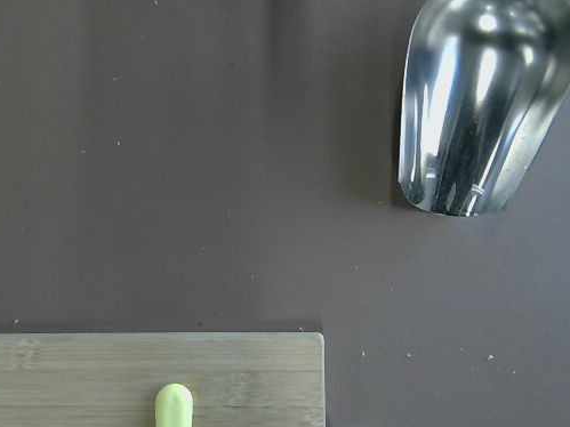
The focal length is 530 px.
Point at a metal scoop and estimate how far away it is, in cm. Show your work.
Location: (497, 37)
Edge pixels: (409, 44), (564, 95)
Span in the image = sqrt((564 - 409)^2 + (95 - 44)^2) = 163 px
Actual span ≈ 9.4 cm
Depth = focal length * actual span / span in the image = 530 * 9.4 / 163 = 30.6 cm
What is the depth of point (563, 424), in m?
0.334
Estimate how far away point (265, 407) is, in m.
0.323
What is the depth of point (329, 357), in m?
0.340
